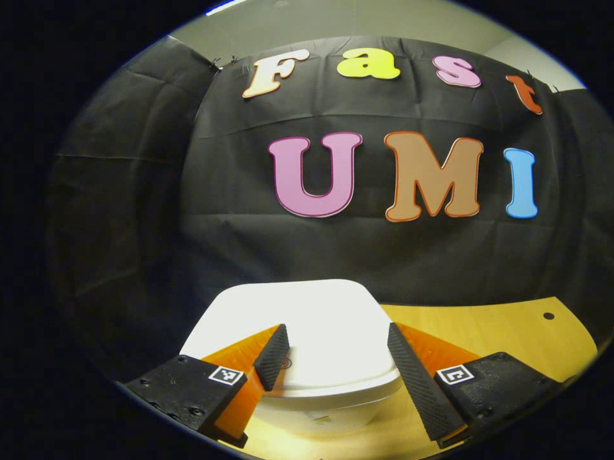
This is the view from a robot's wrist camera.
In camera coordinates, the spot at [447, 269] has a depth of 56 centimeters.
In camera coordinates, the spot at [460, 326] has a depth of 40 centimeters.
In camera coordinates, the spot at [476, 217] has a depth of 48 centimeters.
